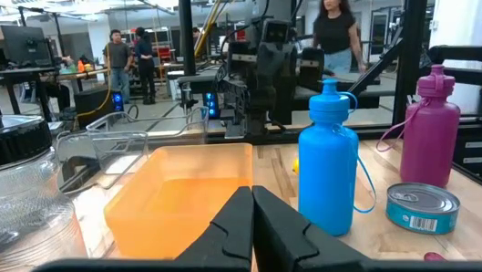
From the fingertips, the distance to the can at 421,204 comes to 37.8 cm.
